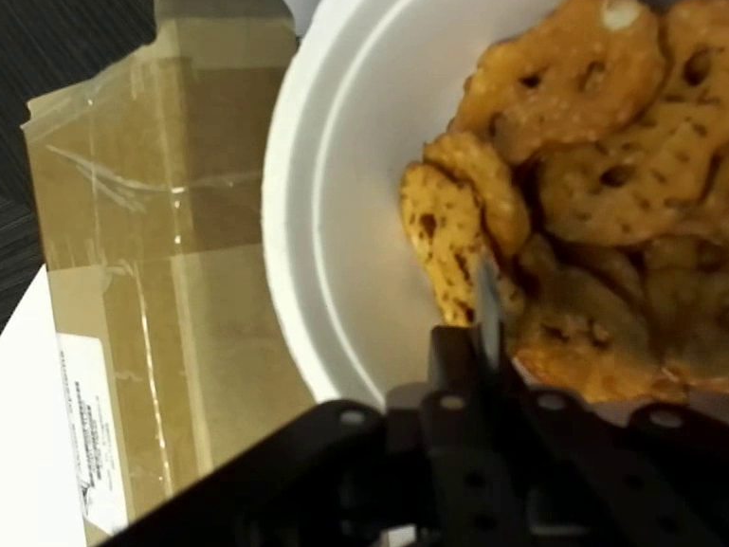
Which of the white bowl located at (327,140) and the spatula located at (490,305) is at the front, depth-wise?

The nearer one is the spatula.

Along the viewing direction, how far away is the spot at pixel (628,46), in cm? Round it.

Approximately 15 cm.

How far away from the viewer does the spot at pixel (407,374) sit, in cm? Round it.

I'd say 19 cm.

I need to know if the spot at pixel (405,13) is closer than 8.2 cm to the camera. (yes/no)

No.

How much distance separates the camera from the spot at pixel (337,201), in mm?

The camera is 186 mm from the spot at pixel (337,201).

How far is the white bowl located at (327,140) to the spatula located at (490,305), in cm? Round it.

About 6 cm, straight-line.

